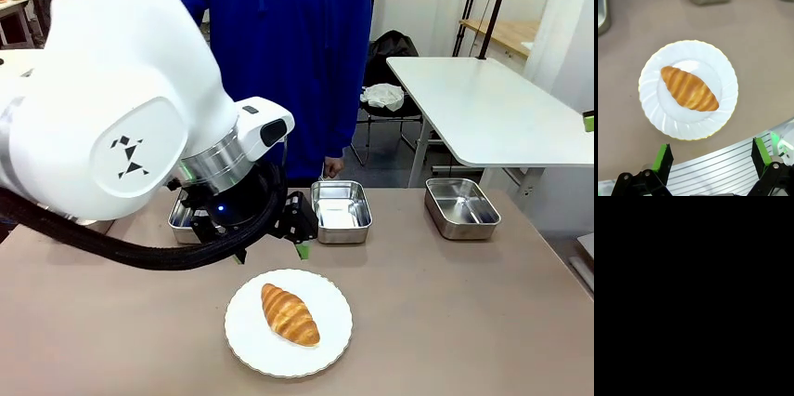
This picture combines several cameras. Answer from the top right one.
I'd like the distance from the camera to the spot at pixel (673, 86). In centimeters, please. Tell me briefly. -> The distance between the lens and the spot at pixel (673, 86) is 29.7 centimeters.
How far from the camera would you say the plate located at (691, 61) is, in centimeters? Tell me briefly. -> The range from the camera to the plate located at (691, 61) is 32.3 centimeters.
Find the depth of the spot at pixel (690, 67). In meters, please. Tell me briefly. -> In this image, the depth of the spot at pixel (690, 67) is roughly 0.325 meters.
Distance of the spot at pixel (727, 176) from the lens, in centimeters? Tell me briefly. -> The range from the camera to the spot at pixel (727, 176) is 54.1 centimeters.
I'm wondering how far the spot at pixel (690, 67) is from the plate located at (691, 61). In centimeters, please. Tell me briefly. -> The plate located at (691, 61) and the spot at pixel (690, 67) are 1.3 centimeters apart.
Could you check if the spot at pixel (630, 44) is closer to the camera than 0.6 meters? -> yes
